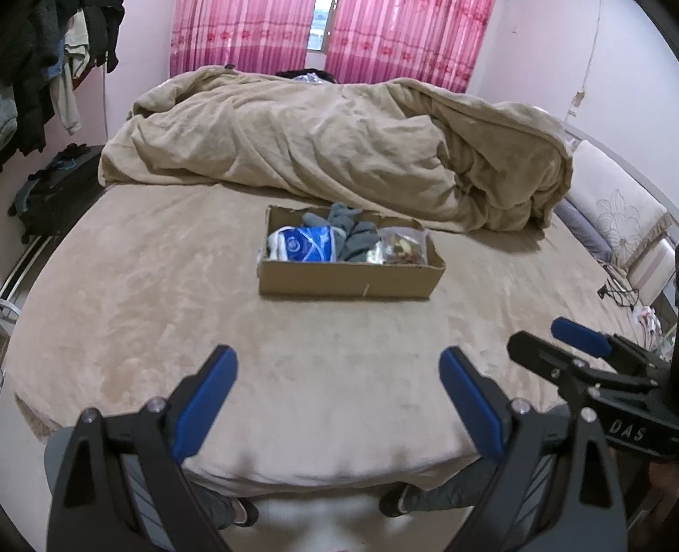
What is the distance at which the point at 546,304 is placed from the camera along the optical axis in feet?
1.57

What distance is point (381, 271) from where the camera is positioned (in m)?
0.34

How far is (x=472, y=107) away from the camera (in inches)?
16.86

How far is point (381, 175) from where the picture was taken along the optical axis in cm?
49.7

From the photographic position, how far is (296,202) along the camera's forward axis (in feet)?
1.73

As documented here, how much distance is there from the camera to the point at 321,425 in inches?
10.08

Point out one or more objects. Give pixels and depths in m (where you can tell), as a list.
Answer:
- crumpled beige duvet (338, 141): 0.488 m
- dark suitcase (56, 190)
- beige bed sheet (162, 301): 0.301 m
- open cardboard box (346, 279): 0.346 m

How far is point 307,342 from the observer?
317mm

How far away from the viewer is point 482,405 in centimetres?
7.6

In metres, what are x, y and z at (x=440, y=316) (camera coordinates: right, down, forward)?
(0.153, 0.062, 0.389)

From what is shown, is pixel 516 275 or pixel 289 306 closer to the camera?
pixel 289 306

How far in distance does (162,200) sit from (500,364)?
2.244 ft

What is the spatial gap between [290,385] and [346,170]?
1.319 ft

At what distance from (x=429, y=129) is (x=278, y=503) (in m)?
0.96

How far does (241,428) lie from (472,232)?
63.7 cm

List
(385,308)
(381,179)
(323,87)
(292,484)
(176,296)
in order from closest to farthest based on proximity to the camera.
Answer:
(292,484) → (176,296) → (385,308) → (381,179) → (323,87)

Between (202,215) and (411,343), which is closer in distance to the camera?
(411,343)

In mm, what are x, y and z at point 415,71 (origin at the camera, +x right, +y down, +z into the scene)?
(780, -2080, 2084)
